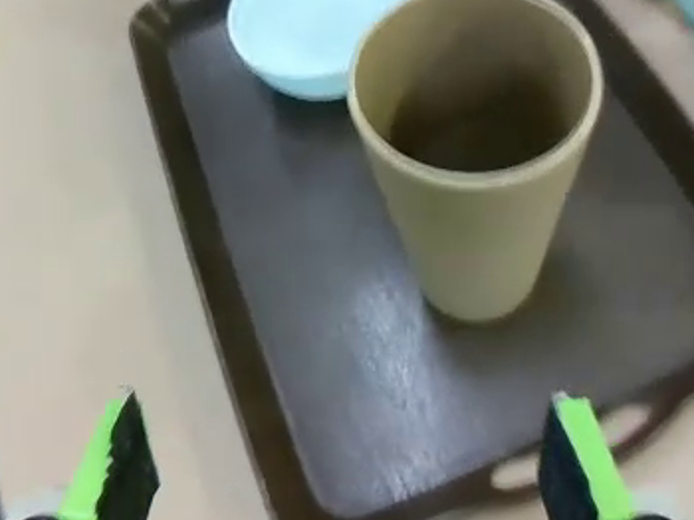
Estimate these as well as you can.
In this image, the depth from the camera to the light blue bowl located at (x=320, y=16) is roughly 0.40 m.
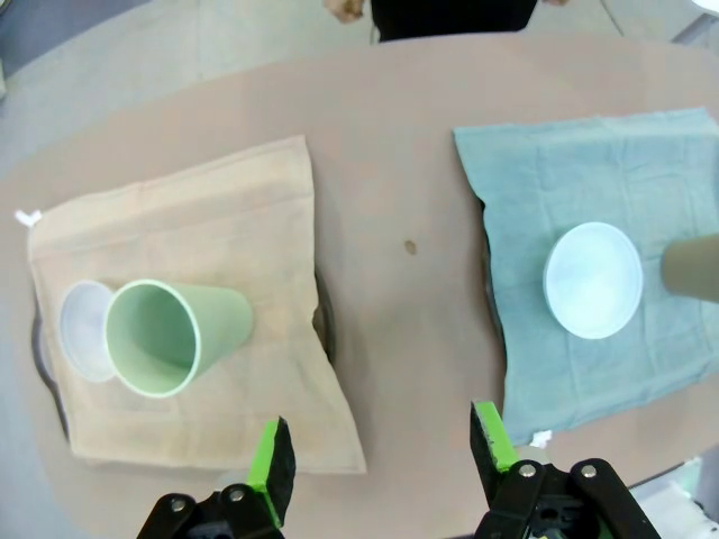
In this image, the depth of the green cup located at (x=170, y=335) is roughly 0.37 m.
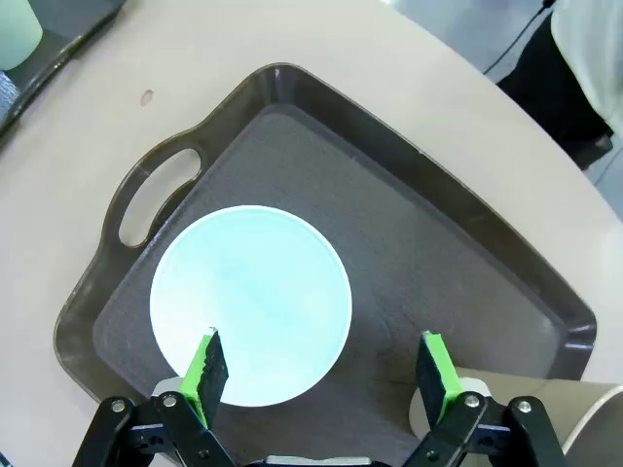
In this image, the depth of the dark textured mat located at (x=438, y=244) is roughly 0.26 m.
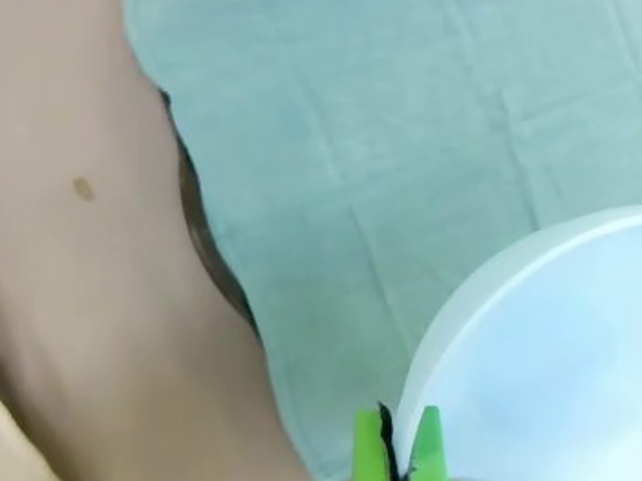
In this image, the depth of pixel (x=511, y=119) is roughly 0.38 m.
